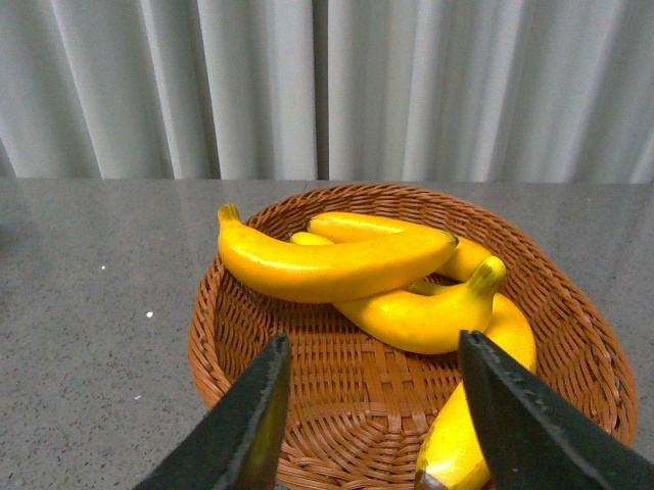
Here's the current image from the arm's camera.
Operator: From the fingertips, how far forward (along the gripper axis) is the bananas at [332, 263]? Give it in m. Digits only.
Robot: 0.167
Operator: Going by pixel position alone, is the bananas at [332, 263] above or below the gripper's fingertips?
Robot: above
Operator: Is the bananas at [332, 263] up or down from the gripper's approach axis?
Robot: down
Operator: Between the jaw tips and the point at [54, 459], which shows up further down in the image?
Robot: the point at [54, 459]
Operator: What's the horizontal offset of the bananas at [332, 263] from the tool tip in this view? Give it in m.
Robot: 0.005 to the left
